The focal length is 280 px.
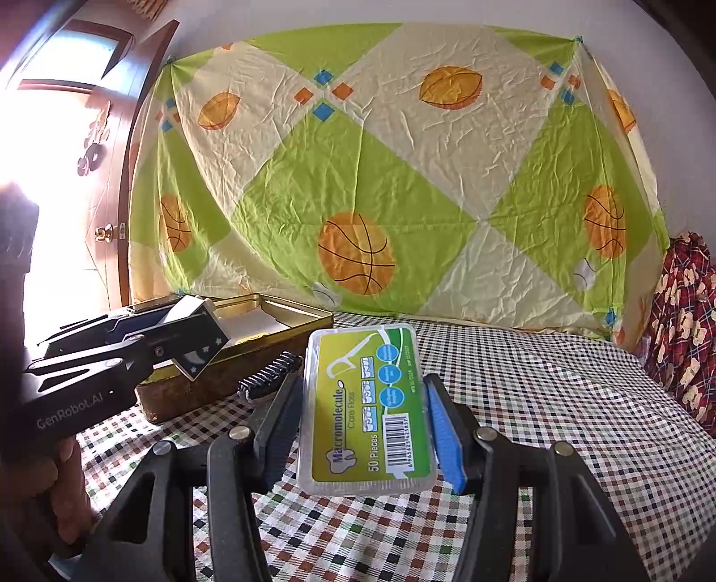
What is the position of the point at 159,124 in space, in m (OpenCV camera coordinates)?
(-0.625, -0.570, 0.530)

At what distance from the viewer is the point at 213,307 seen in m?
0.144

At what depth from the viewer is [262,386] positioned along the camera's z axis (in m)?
0.218

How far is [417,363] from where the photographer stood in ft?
0.376

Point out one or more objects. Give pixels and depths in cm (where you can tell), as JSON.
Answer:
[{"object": "checkered tablecloth", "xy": [559, 402], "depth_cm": 24.9}, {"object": "green label", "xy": [365, 407], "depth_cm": 10.1}, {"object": "black comb", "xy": [268, 378], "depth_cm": 22.7}, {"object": "tin", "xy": [294, 322]}]

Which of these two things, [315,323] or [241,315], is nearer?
[315,323]

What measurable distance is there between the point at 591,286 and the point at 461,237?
31.2 cm

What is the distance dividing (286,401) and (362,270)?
447 mm

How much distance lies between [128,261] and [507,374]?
39.32 inches

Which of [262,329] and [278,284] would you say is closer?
[262,329]

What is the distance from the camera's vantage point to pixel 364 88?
17.22 inches

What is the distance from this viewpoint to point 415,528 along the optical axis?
0.125 meters

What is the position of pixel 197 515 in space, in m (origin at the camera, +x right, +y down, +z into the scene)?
(-0.102, 0.129, 0.111)

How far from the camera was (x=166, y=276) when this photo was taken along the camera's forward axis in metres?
0.654

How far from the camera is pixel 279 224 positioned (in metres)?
0.541

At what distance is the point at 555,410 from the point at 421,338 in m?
0.255

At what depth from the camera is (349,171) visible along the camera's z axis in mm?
486

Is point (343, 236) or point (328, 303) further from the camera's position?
point (328, 303)
